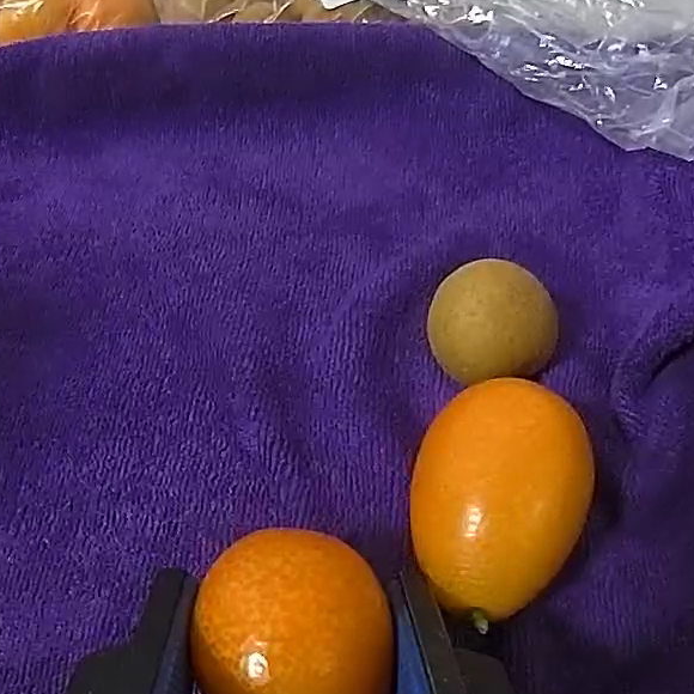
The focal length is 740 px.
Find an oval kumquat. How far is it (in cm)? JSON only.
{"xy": [503, 495], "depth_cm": 11.3}
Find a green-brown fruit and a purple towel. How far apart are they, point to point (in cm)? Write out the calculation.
Green-brown fruit: pixel (492, 320), depth ≈ 13.9 cm
Purple towel: pixel (96, 309), depth ≈ 17.7 cm
Offset in the image plane ≈ 8.7 cm
Depth offset = 17.7 − 13.9 = 3.8 cm
Distance = √(offset in the image plane² + depth offset²) = √(8.7² + 3.8²) = 9.5 cm
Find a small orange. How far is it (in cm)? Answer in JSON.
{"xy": [291, 639], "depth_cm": 9.8}
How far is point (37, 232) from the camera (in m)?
0.198
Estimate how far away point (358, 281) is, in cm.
17.2
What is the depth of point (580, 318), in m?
0.155
